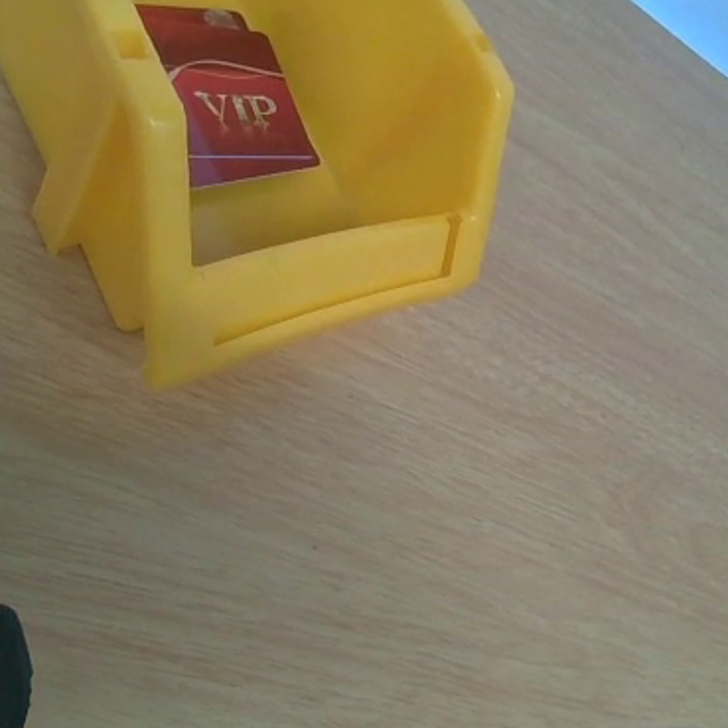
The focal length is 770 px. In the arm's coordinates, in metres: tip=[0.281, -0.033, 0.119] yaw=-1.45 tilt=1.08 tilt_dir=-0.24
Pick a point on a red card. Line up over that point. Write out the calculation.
Red card: pixel (245, 131)
Spot straight below the gripper: (121, 720)
Gap right in the picture ≈ 0.005 m
Gap up in the picture ≈ 0.180 m
Picture right, in the arm's axes = (cos(yaw), sin(yaw)) = (cos(-1.45), sin(-1.45)) = (0.121, -0.993)
Picture up, in the arm's axes = (-sin(yaw), cos(yaw)) = (0.993, 0.121)
Move = gap right × picture right + gap up × picture up = 0.005 × (0.121, -0.993) + 0.180 × (0.993, 0.121) = (0.179, 0.017) m
Goal = tip + move = (0.281, -0.033) + (0.179, 0.017) = (0.460, -0.016) m
Distance to move = √(0.179² + 0.017²) = 0.180 m
Lined up before the move (within 0.02 m)? 0.180 ≥ 0.02, so no
